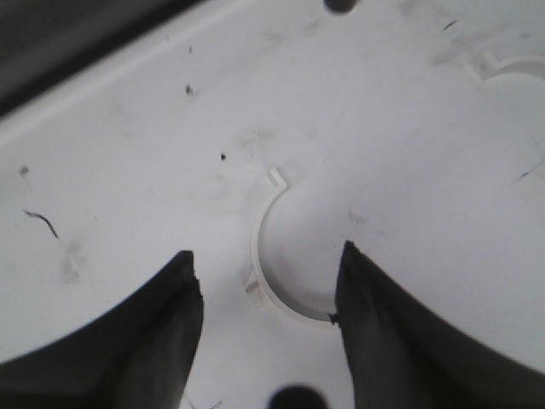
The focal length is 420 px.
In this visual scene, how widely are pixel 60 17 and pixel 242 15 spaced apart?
150mm

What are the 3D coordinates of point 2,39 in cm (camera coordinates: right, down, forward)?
(-17.6, -9.5, 27.4)

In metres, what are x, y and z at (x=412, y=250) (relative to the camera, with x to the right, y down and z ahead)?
(0.112, 0.052, 0.336)

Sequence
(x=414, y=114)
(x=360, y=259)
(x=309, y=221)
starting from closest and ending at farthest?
(x=360, y=259), (x=309, y=221), (x=414, y=114)

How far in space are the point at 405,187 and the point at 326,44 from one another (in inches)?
5.66

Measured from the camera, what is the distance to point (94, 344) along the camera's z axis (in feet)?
0.236

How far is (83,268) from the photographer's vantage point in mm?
324

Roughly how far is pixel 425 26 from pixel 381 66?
0.056m

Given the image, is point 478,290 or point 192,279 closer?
point 192,279

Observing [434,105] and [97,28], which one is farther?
[434,105]

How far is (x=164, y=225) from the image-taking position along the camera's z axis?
0.333 meters

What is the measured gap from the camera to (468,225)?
0.342 meters

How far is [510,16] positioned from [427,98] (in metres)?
0.115

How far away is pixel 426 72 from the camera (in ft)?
1.215

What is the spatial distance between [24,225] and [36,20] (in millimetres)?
154

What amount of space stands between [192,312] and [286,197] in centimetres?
23.5

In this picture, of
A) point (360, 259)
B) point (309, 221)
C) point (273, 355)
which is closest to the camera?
point (360, 259)

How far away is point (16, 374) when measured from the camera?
0.203ft

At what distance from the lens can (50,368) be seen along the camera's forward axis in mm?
64

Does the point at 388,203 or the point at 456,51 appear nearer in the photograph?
the point at 388,203

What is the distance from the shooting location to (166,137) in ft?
1.144

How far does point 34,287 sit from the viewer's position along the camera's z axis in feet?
1.049

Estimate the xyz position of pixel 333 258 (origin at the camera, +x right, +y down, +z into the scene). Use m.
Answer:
(0.048, 0.058, 0.332)
